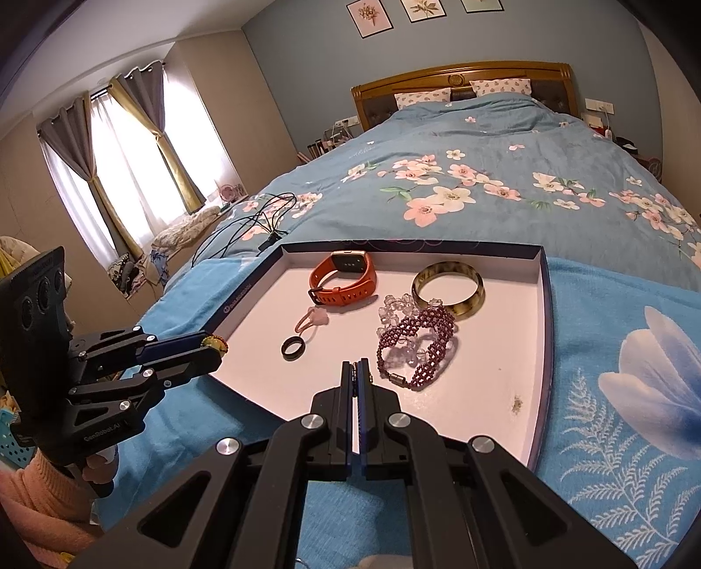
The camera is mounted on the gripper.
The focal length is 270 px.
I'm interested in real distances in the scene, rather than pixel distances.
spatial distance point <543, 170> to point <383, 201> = 53 cm
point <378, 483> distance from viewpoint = 13 cm
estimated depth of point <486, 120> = 111 cm
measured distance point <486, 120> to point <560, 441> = 162 cm
